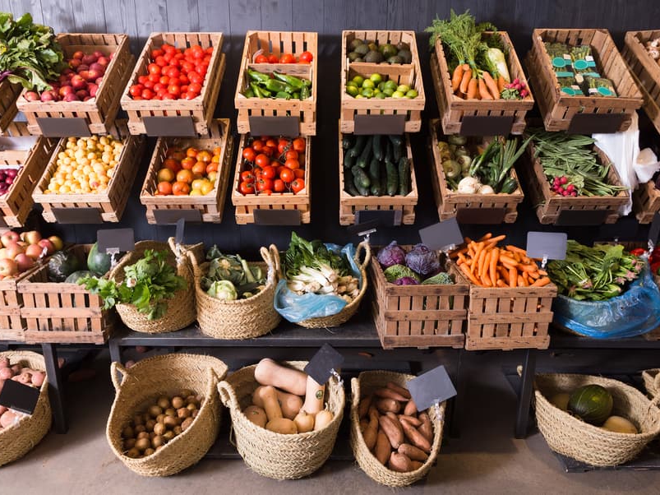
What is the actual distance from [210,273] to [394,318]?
1.04 metres

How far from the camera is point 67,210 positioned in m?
2.81

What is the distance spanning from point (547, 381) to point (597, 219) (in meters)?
0.97

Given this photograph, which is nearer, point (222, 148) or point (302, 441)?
point (302, 441)

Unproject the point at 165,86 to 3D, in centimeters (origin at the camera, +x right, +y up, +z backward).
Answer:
(-84, 82, -271)

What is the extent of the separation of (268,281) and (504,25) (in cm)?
198

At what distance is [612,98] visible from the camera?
269 centimetres

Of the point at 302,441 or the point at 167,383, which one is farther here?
the point at 167,383

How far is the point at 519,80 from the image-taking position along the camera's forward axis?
2739mm

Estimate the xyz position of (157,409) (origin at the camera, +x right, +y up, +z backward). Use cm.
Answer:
(-93, -88, -286)

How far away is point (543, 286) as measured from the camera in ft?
8.68

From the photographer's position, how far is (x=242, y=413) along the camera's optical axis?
255 centimetres

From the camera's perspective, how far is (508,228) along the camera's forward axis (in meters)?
3.48

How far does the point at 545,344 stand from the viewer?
2747 mm

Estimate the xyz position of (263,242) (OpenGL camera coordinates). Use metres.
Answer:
(-0.44, 0.03, -3.51)

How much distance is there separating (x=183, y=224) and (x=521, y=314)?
178cm

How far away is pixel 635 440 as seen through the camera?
262 centimetres

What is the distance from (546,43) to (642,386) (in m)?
2.14

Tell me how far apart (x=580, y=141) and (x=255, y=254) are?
2.04 meters

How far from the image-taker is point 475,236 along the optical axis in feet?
11.5

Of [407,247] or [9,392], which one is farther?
[407,247]
